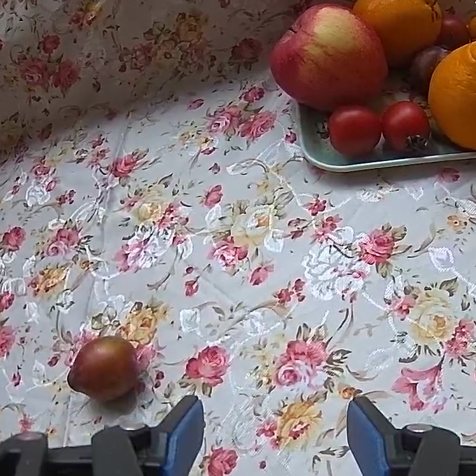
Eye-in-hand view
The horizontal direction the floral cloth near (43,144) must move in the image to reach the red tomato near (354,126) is right.
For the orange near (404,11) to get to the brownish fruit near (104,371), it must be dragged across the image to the left.
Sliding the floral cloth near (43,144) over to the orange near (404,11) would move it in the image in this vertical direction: up.
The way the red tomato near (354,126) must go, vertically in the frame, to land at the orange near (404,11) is up.
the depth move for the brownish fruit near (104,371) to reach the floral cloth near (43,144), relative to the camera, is farther
